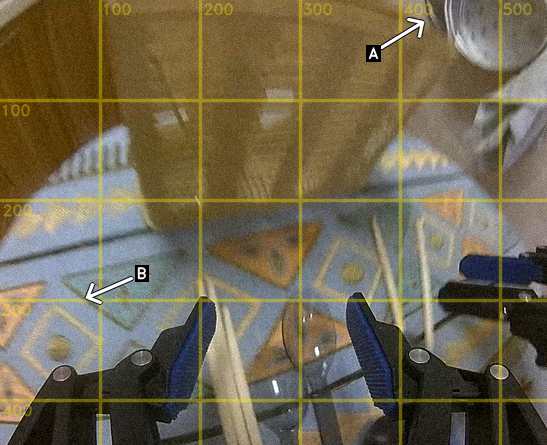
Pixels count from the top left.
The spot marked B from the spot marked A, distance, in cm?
88.0 centimeters
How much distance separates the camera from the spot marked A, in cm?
55.3 centimeters
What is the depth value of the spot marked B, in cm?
14.6 centimeters
